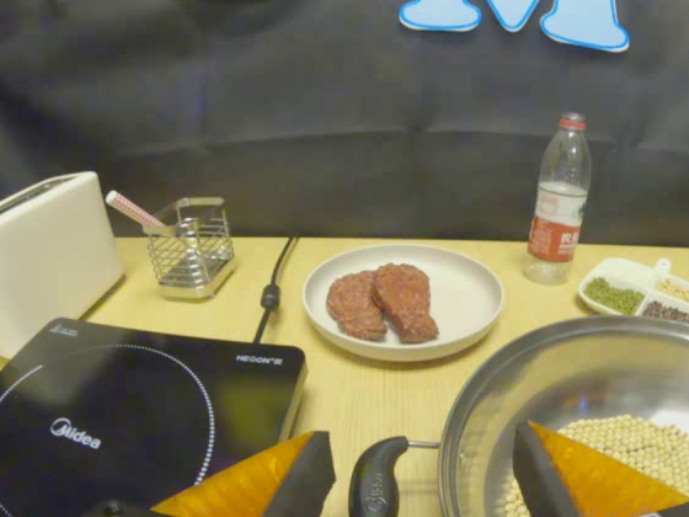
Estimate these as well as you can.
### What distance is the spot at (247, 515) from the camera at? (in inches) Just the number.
3.4

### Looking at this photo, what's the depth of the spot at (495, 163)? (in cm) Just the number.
54.9

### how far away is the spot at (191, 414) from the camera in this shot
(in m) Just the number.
0.226

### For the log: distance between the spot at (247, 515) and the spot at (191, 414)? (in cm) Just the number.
16.1

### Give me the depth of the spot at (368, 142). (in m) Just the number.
0.562

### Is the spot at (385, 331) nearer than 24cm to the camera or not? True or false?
False.

